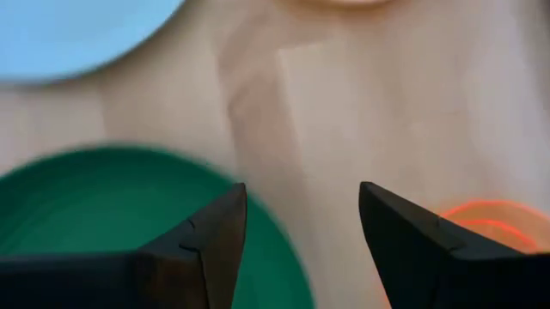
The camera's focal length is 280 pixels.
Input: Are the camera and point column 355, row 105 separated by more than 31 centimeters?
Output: no
